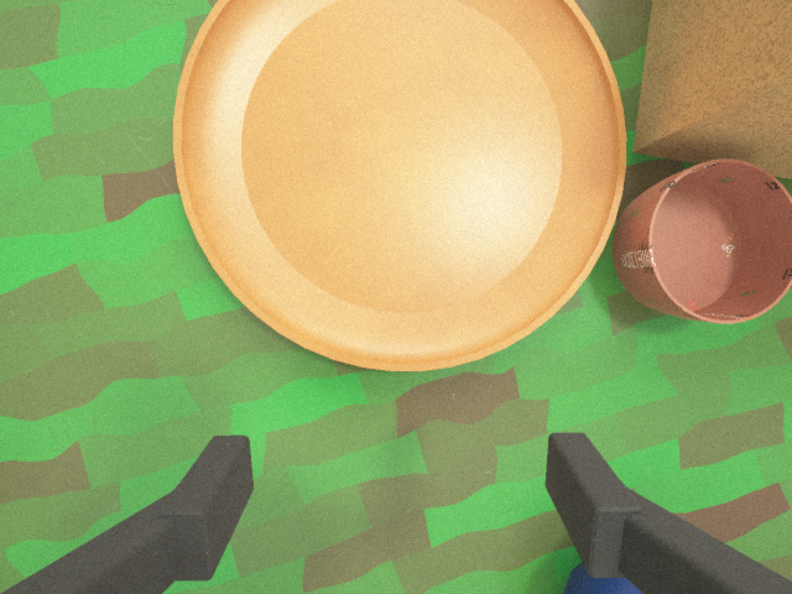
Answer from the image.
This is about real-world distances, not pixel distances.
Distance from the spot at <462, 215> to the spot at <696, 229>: 0.093 metres
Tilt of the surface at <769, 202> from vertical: 2 deg
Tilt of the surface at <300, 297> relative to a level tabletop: 19 deg
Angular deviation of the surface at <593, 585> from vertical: 8 deg
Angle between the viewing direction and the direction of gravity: 5 deg
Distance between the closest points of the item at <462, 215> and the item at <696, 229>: 0.005 metres
